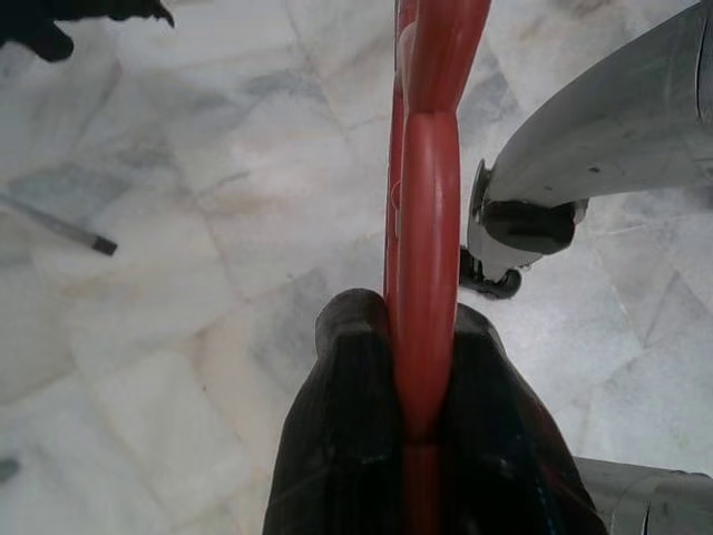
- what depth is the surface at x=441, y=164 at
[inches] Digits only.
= 2.5
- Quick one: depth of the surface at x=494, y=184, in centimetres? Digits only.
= 37.2
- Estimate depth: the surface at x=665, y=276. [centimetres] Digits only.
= 81.9
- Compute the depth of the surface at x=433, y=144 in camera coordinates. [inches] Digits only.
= 2.5
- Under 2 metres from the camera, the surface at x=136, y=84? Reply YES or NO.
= YES
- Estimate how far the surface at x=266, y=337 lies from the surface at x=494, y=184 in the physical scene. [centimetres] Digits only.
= 50.3
